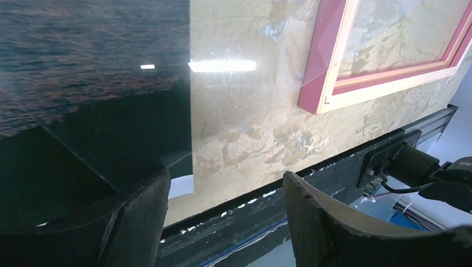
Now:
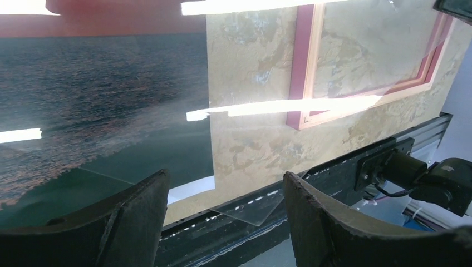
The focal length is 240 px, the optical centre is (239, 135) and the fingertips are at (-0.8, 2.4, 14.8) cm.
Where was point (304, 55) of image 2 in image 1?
[339, 5]
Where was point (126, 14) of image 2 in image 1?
out of view
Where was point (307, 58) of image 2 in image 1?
[343, 11]
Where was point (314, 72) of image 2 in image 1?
[347, 34]
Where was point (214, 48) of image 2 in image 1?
out of view
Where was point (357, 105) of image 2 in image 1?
[382, 87]
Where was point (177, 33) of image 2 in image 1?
out of view
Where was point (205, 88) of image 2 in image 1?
[185, 34]
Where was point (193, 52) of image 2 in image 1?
out of view
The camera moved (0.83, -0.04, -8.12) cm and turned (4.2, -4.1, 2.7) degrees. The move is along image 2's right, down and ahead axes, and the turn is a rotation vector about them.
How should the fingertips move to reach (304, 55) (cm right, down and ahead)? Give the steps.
In image 1: (339, 5)
Lens distortion: small
With the camera's turn undone = (339, 5) rotated by (-4.2, 4.1, -2.7) degrees = (350, 18)
Disparity in x = 350 - 304 = 46 px
Pixels from centre = 350 - 239 = 111 px
Depth = (focal length * move right - pixels from centre * move ahead) / disparity = (240 * 0.83 - 111 * (-8.12)) / 46 = (199.2 - (-901.32)) / 46 = 1100.52 / 46 = 23.9 cm
Right of the camera = (x - centre x) * depth / focal length = (304 - 239) * 23.9 / 240 = 6.5 cm
Down from the camera = (y - centre y) * depth / focal length = (55 - 135) * 23.9 / 240 = -8.0 cm
Offset = (right, down, depth) - fingertips = (6.5, -8.0, 23.9) - (-0.8, 2.4, 14.8) = (7.3, -10.4, 9.1) cm
Between the fingers? no
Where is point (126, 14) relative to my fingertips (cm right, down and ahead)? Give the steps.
In image 1: out of view, so can't triangulate
Depth by eye ~ 15.5 cm
Right of the camera ~ -7.4 cm
Down from the camera ~ -8.0 cm
Offset = (right, down, depth) - fingertips = (-7.4, -8.0, 15.5) - (-0.8, 2.4, 14.8) = (-6.6, -10.4, 0.7) cm
Between the fingers? no
